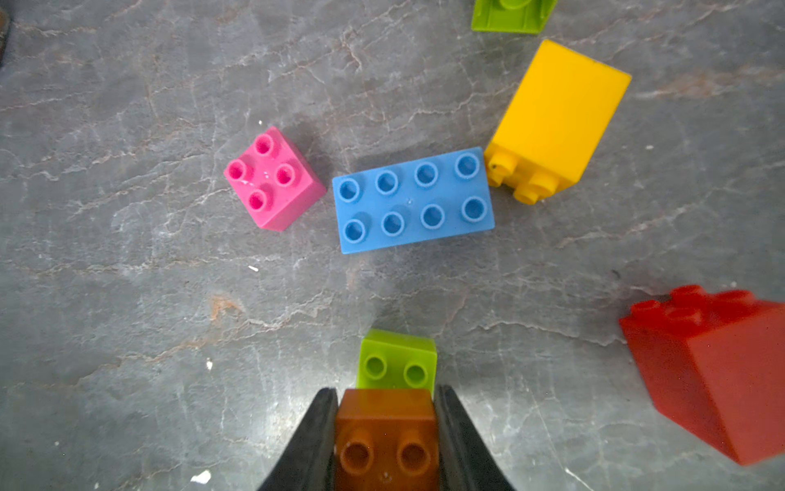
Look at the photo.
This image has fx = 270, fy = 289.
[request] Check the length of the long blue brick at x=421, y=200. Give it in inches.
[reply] 2.5 in
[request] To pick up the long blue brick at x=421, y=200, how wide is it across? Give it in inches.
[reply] 1.2 in
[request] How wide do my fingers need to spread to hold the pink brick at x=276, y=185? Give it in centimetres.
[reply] 3.2 cm
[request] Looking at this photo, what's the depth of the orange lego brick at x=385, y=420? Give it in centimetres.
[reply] 8.0 cm
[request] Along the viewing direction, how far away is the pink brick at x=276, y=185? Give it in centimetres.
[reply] 12.3 cm
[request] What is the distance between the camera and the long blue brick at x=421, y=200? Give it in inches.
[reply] 4.5 in
